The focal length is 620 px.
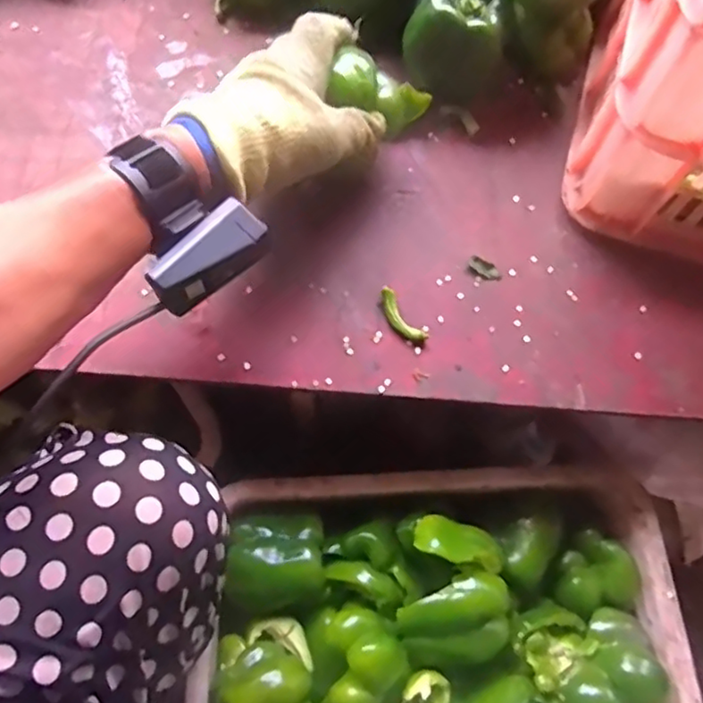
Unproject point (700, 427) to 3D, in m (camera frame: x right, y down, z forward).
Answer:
(0.284, 0.062, 0.506)

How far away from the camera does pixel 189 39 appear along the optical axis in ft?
1.790

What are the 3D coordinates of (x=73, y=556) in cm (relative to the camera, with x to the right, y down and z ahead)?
(-13.9, 10.2, 30.8)

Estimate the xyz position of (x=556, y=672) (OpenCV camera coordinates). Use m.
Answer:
(0.152, 0.239, 0.459)

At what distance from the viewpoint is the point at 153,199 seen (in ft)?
1.119

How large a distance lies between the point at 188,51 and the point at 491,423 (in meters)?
0.466

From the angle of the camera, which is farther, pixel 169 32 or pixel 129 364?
pixel 169 32

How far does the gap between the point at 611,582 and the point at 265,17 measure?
21.58 inches

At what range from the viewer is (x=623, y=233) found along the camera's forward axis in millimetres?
477

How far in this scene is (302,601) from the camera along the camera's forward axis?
469 millimetres

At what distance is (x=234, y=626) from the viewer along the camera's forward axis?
0.465 metres

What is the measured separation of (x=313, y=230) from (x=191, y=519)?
23.3 cm

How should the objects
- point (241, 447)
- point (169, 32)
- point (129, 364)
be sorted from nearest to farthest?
point (129, 364) → point (169, 32) → point (241, 447)

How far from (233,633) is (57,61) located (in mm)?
483

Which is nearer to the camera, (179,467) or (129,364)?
(179,467)

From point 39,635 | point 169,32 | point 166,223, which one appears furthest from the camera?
point 169,32

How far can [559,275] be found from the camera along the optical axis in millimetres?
476

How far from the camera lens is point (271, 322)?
1.461 ft

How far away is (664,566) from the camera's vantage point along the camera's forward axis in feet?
1.571

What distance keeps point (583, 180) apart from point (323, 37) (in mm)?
221

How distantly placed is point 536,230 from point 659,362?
134 mm

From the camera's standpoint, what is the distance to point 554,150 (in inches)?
20.26

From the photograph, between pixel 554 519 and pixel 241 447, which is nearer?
pixel 554 519
